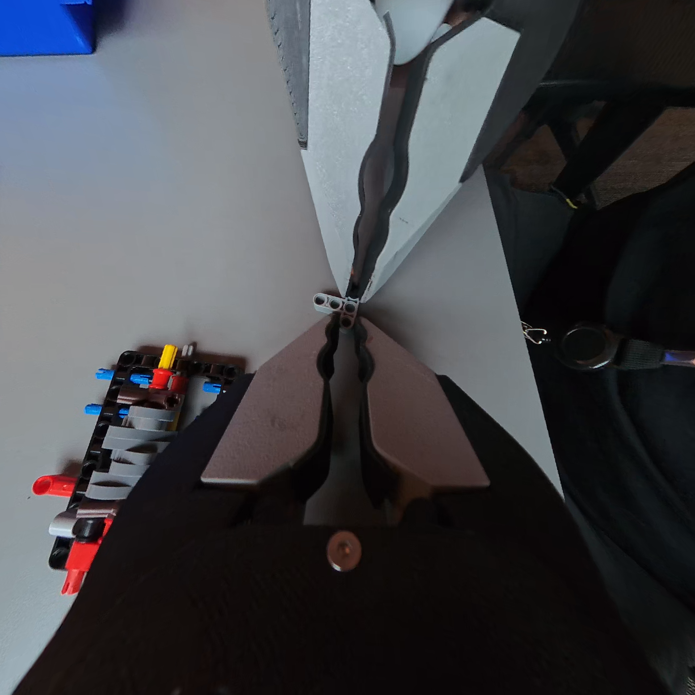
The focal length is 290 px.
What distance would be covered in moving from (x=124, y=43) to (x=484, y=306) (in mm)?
283

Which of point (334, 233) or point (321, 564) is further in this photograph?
point (334, 233)

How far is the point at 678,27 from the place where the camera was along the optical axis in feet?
0.801

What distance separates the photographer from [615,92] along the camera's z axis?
0.239 metres

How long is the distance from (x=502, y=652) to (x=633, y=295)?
0.224 m

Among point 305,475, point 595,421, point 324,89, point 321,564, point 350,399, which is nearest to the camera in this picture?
point 321,564

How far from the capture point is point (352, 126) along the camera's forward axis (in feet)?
0.329

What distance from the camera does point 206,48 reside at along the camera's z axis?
0.192 metres

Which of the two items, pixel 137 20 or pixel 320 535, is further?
pixel 137 20

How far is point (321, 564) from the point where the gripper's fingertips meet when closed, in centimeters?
11.6

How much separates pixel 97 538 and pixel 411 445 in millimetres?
120

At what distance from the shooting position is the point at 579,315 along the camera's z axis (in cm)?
21.1

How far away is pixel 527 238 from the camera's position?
0.289 metres

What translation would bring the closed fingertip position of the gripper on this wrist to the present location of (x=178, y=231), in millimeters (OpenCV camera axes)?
(-93, -49, 9)

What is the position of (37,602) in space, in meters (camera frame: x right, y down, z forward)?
(-0.125, 0.103, 0.118)

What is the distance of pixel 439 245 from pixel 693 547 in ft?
0.746

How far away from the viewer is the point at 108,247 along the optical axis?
0.511ft

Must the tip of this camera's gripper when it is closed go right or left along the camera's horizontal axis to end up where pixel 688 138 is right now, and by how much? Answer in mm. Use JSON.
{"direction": "right", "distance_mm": 1232}

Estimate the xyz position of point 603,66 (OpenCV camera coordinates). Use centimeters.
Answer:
(20.3, -22.3, 23.2)

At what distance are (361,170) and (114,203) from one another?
14.5cm

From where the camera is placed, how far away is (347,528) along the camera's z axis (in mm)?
53

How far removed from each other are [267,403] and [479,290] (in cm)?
13.5

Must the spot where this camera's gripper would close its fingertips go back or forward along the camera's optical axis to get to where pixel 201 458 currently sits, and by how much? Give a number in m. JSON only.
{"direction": "back", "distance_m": 0.083}

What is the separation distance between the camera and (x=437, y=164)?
10.7 cm

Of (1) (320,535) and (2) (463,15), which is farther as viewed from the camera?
(2) (463,15)

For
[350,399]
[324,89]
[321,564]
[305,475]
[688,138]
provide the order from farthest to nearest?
[688,138] → [350,399] → [324,89] → [305,475] → [321,564]

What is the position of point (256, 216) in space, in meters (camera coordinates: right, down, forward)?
(-0.052, -0.075, 0.166)
